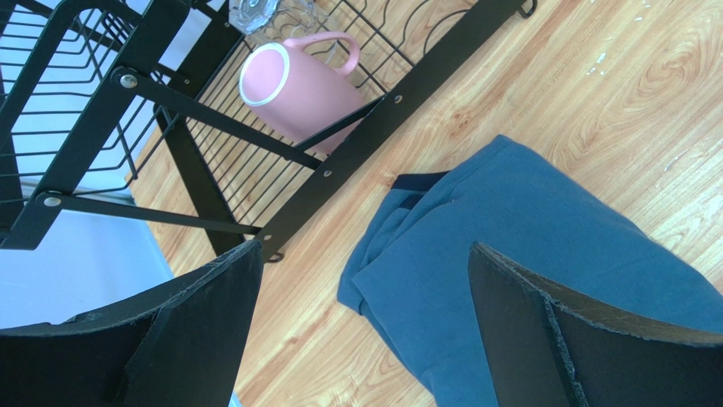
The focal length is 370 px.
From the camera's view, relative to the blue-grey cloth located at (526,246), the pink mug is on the left.
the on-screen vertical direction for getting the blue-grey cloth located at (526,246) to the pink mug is up
